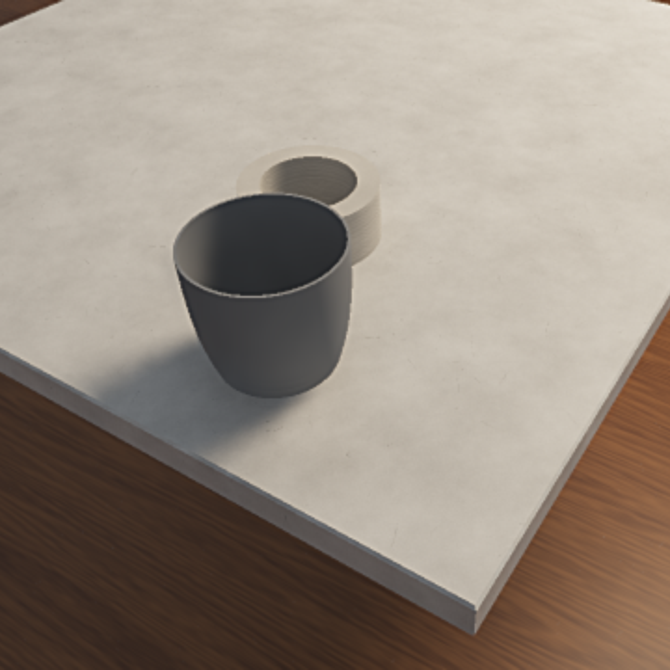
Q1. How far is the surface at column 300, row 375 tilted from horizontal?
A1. 78 deg

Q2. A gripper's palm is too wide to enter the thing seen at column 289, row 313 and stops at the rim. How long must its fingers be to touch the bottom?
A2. 90 millimeters

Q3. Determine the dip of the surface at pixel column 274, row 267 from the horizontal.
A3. 82 deg

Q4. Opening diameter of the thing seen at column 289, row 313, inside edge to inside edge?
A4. 104 millimeters

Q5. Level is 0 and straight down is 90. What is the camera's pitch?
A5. 42 deg

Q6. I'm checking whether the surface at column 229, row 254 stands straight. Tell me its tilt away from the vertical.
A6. 4 deg

